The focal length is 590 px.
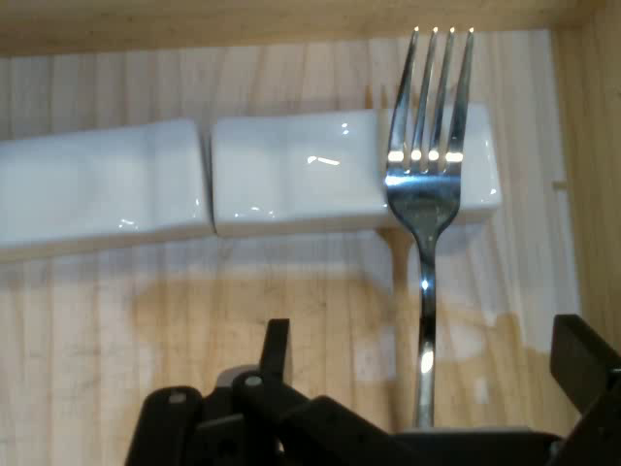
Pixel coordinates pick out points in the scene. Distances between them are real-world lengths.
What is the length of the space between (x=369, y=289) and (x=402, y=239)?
2.4 centimetres

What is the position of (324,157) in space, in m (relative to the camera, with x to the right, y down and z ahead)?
(0.005, -0.027, 0.214)

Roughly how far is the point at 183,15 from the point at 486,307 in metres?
0.156

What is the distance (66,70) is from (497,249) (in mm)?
185

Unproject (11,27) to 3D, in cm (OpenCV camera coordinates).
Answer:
(-10.7, -7.3, 21.2)

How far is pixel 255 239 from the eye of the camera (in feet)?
0.750

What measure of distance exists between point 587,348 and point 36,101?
8.45 inches

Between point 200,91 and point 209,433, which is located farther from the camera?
point 200,91

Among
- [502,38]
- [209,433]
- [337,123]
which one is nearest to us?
[209,433]

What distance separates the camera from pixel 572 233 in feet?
0.755

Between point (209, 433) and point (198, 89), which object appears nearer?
point (209, 433)

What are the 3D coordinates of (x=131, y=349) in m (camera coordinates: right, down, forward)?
(-0.068, 0.044, 0.223)

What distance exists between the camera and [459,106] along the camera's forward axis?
0.675 ft

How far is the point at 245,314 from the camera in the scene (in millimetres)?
225

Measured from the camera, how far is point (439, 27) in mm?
233

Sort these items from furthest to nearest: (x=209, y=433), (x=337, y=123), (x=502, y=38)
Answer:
(x=502, y=38)
(x=337, y=123)
(x=209, y=433)

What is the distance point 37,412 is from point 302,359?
0.100 meters

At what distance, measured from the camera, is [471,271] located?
228mm

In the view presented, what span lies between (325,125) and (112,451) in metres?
0.143

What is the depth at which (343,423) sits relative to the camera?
0.348ft

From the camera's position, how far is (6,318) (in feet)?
0.738

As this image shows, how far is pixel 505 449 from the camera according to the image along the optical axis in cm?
10.2
